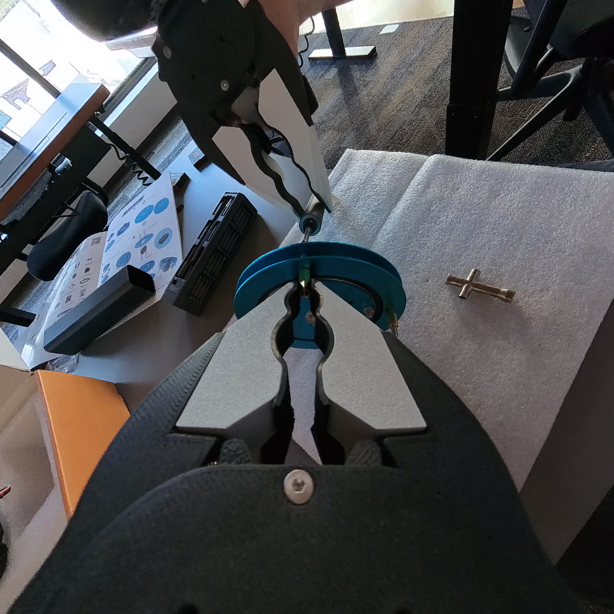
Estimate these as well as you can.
Question: Can you tell me which is farther away, the small brass standoff at pixel (x=303, y=277) or the printed sheet at pixel (x=143, y=232)?
Answer: Farther: the printed sheet

Question: Taking 5 cm as the threshold, is pixel (x=341, y=339) beyond it from the camera?
Answer: yep

Question: Need to know the nearer one: the black bit case at pixel (x=216, y=252) or the small metal cross wrench at pixel (x=478, y=289).
Answer: Should be the small metal cross wrench.

Question: Answer this for the image: pixel (x=11, y=494) closer to the camera than pixel (x=528, y=113)?
Answer: yep

